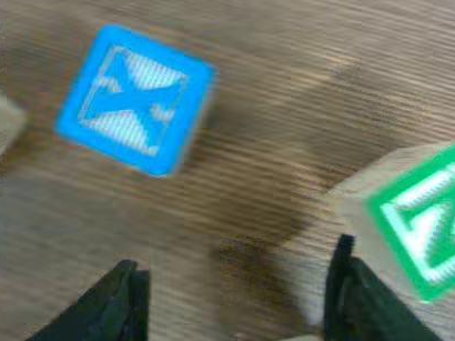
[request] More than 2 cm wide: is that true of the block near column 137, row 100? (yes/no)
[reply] Yes
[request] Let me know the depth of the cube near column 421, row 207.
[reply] Around 9.2 cm
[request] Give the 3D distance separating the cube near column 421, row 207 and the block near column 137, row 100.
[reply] Around 7.7 cm
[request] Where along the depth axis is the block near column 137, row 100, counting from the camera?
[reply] Around 8.8 cm
